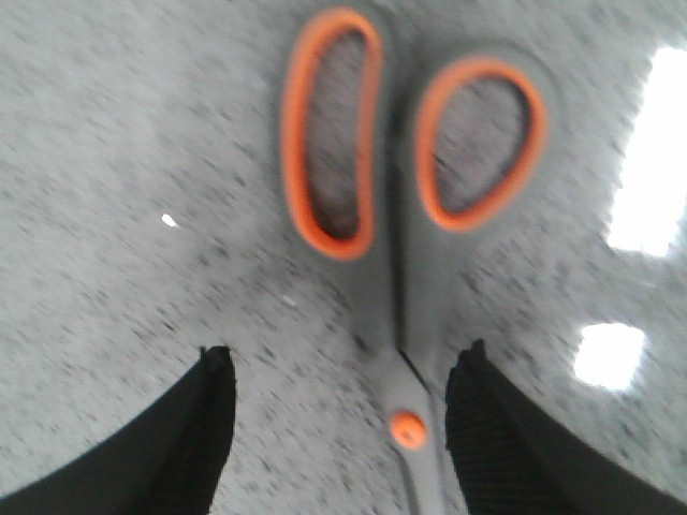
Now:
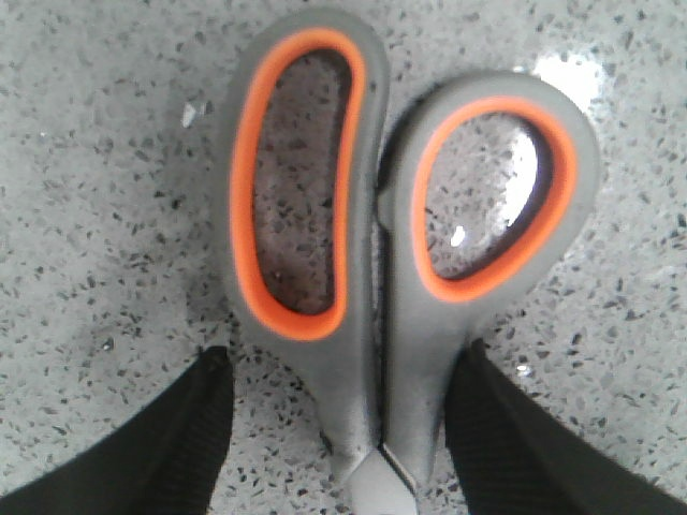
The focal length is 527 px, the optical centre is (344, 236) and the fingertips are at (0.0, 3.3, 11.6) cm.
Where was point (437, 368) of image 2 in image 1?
[443, 287]
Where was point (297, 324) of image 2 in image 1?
[336, 248]
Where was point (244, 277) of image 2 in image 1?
[295, 209]
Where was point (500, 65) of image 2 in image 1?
[490, 36]
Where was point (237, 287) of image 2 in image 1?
[291, 216]
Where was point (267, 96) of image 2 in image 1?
[312, 66]
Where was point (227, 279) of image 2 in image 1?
[284, 211]
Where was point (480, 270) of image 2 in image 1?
[476, 206]
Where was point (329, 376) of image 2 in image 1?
[359, 289]
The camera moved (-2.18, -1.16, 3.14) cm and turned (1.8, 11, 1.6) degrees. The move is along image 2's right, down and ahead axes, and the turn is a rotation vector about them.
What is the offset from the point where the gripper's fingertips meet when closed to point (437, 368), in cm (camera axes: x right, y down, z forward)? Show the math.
In image 1: (443, 287)
Lens distortion: small
Without the rotation = (443, 287) rotated by (-1.8, -11, -1.6) degrees = (342, 301)
Parallax in x = 342 − 437 = -95 px
Pixels from centre = 342 − 344 = -2 px
Depth = (focal length × move right − pixels from centre × move ahead) ÷ parallax = (527 × (-2.18) − (-2) × 3.14) ÷ (-95) = (-1148.86 − (-6.28)) ÷ (-95) = -1142.58 ÷ (-95) = 12.0 cm
Right of the camera = (x − centre x) × depth ÷ focal length = (437 − 344) × 12.0 ÷ 527 = 2.1 cm
Down from the camera = (y − centre y) × depth ÷ focal length = (368 − 236) × 12.0 ÷ 527 = 3.0 cm
Offset = (right, down, depth) − fingertips = (2.1, 3.0, 12.0) − (0.0, 3.3, 11.6) = (2.1, -0.3, 0.4) cm
Between the fingers? maybe
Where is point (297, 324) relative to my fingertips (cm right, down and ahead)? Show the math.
In image 1: (336, 248)
Lens distortion: small
Without the rotation = (336, 248) rotated by (-1.8, -11, -1.6) degrees = (234, 267)
Parallax in x = 234 − 297 = -63 px
Pixels from centre = 234 − 344 = -110 px
Depth = (focal length × move right − pixels from centre × move ahead) ÷ parallax = (527 × (-2.18) − (-110) × 3.14) ÷ (-63) = (-1148.86 − (-345.4)) ÷ (-63) = -803.46 ÷ (-63) = 12.8 cm
Right of the camera = (x − centre x) × depth ÷ focal length = (297 − 344) × 12.8 ÷ 527 = -1.1 cm
Down from the camera = (y − centre y) × depth ÷ focal length = (324 − 236) × 12.8 ÷ 527 = 2.1 cm
Offset = (right, down, depth) − fingertips = (-1.1, 2.1, 12.8) − (0.0, 3.3, 11.6) = (-1.1, -1.2, 1.2) cm
Between the fingers? no
